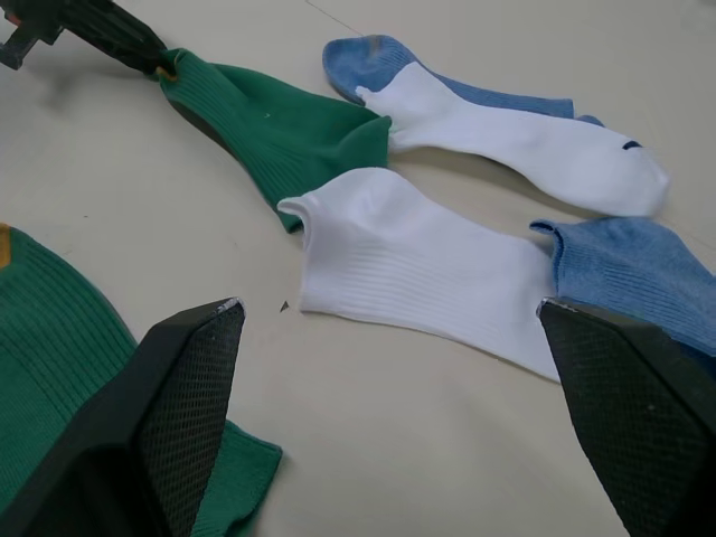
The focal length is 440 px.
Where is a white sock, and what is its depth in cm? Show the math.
Pixel: (577, 161)
Edges: (357, 90), (663, 196)
Apparent size = sqrt((663 - 357)^2 + (196 - 90)^2) = 324 px
Real size: about 20.7 cm
Depth = focal length * real size / apparent size = 440 * 20.7 / 324 = 28.1 cm
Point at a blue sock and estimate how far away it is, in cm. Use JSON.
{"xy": [366, 62], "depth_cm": 32.6}
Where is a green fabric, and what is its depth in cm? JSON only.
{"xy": [294, 139], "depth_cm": 27.7}
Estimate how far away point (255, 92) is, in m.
0.297
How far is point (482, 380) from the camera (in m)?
0.196
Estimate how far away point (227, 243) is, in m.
0.229
